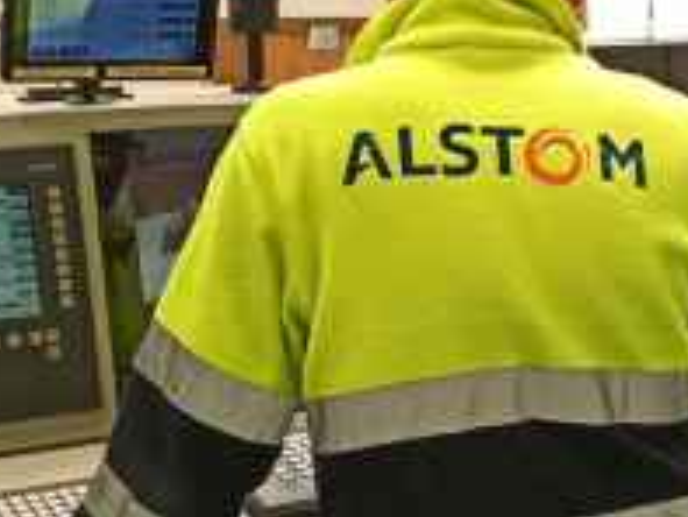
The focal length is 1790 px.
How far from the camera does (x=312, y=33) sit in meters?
6.59

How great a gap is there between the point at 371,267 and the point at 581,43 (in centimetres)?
31

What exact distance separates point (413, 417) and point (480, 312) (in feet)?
0.33

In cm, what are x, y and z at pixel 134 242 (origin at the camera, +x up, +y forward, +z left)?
(2, 226, 26)

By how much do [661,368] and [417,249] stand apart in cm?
26

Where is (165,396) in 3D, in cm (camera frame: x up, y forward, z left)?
(-12, 150, 15)

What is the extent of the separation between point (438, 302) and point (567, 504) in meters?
0.21

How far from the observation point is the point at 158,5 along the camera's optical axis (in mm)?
2231

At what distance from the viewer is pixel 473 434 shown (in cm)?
146

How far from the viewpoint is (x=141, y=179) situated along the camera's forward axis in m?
2.26

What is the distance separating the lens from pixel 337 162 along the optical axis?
1440mm

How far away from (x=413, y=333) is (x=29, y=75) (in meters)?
0.93

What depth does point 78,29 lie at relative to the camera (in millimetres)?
2202

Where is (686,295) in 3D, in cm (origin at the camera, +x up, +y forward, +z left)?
(-3, 156, -30)

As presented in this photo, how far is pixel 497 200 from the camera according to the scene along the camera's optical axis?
1456 mm

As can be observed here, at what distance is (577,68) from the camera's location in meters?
1.56

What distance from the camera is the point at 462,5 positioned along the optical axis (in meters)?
1.50

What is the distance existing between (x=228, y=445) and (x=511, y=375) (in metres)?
0.24
